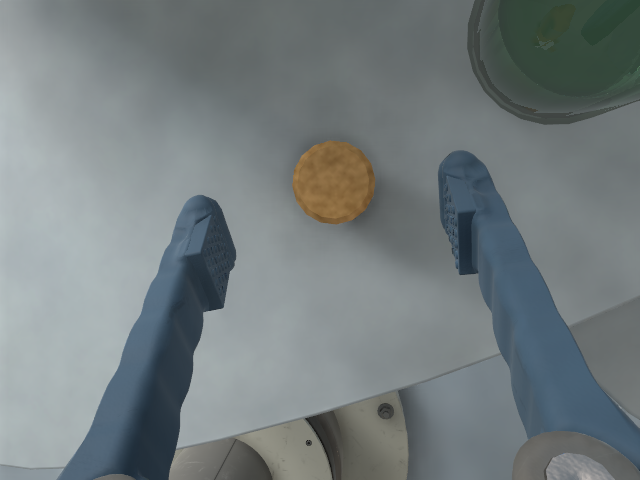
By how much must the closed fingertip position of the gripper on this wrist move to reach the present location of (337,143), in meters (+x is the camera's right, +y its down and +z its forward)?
(0.004, -0.034, 0.029)

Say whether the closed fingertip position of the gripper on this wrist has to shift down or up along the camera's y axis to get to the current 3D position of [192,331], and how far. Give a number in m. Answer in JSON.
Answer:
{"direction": "down", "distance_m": 0.040}

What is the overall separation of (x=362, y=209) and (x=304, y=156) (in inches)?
1.47

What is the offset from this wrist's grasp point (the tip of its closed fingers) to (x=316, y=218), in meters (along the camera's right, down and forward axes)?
(-0.006, 0.001, 0.034)

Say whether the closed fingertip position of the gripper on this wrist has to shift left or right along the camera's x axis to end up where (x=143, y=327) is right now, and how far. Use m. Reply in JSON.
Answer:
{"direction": "left", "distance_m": 0.052}

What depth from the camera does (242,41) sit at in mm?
241

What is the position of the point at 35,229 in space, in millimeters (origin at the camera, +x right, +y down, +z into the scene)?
(-172, -6, 264)

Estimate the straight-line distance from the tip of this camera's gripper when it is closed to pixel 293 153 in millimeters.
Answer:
80

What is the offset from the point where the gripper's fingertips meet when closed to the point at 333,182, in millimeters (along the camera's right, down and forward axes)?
(2, -16, 29)

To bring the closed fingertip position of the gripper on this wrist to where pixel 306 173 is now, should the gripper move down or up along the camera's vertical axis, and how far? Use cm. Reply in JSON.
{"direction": "up", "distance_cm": 2.0}

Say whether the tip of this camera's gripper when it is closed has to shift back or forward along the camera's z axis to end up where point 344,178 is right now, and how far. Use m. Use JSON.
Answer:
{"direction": "forward", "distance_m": 0.028}

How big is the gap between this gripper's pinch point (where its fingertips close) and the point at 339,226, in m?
0.07

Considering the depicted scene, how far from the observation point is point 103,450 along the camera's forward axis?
86mm

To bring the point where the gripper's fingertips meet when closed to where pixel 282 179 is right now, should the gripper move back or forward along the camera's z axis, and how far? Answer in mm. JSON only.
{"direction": "forward", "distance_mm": 70}

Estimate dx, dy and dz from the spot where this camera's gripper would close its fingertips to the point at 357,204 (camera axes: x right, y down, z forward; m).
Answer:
(0.013, -0.005, 0.029)

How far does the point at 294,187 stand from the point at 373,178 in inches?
1.49

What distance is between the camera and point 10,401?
0.28m

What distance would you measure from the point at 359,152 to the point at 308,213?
0.123 feet

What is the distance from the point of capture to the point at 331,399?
0.26 m

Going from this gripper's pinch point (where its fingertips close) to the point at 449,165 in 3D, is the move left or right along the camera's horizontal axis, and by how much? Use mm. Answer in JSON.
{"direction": "right", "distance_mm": 42}
